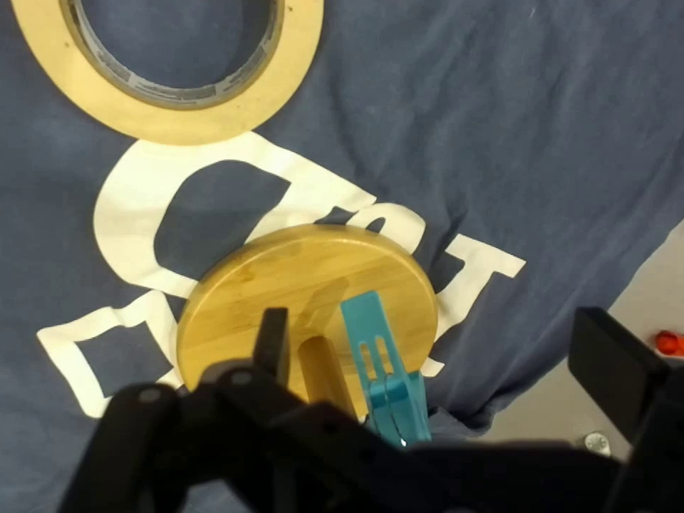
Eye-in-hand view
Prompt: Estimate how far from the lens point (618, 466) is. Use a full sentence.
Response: Relative to the camera, point (618, 466) sits at a depth of 8.9 centimetres.

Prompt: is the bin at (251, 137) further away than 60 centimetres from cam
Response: I don't see any bin in this image.

